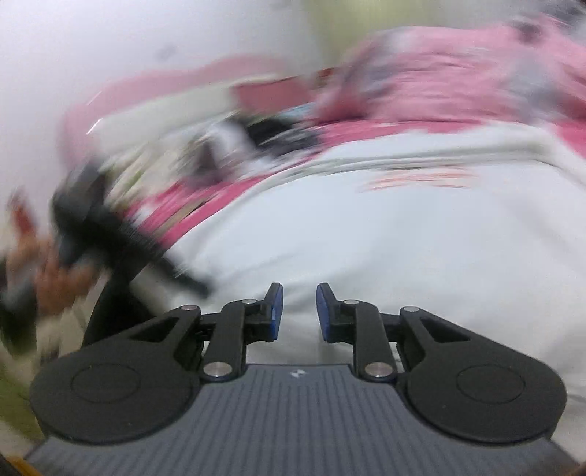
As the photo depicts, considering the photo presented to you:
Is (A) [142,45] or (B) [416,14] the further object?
(B) [416,14]

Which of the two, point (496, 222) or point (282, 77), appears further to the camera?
point (282, 77)

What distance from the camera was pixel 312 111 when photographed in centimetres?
134.4

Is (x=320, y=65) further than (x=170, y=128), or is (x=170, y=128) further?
(x=320, y=65)

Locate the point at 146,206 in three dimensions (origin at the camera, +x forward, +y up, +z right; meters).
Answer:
(0.757, 0.062, -0.467)

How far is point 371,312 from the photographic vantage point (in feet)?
0.289

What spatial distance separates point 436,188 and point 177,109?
1276 mm

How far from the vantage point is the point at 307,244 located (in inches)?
10.19

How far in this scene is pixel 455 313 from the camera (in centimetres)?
13.8

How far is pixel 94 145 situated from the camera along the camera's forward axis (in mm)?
887

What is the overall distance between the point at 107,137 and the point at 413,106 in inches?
47.05

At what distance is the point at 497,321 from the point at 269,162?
630 mm

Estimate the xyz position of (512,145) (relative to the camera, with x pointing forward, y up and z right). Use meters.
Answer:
(0.285, 0.113, 0.301)

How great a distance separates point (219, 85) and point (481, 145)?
1394mm

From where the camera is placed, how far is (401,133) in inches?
24.37

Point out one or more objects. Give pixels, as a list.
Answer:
- white garment (366, 256)

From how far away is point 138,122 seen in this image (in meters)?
1.029

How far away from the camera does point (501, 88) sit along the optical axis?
478 mm
